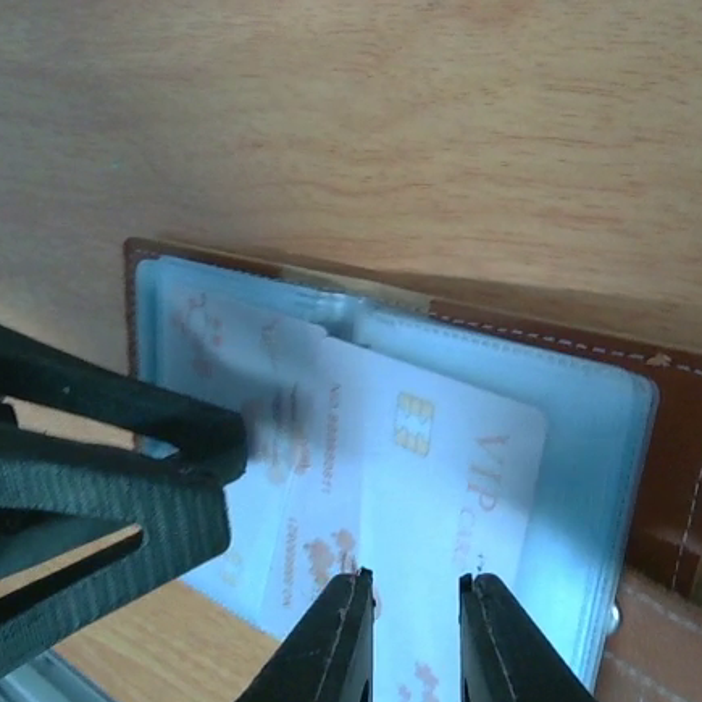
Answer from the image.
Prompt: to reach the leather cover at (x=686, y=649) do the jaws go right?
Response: Yep

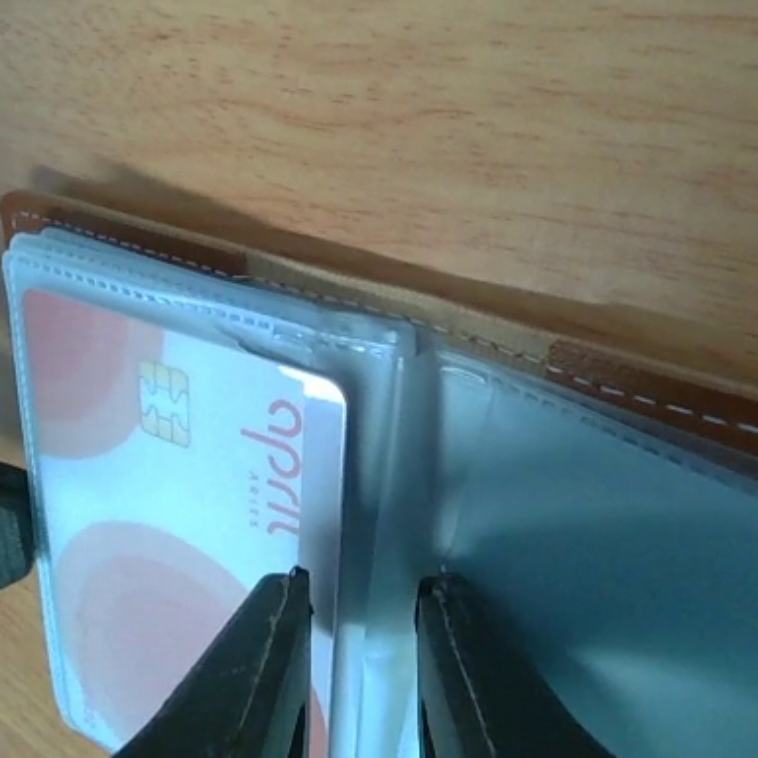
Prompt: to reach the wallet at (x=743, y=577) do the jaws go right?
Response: Yep

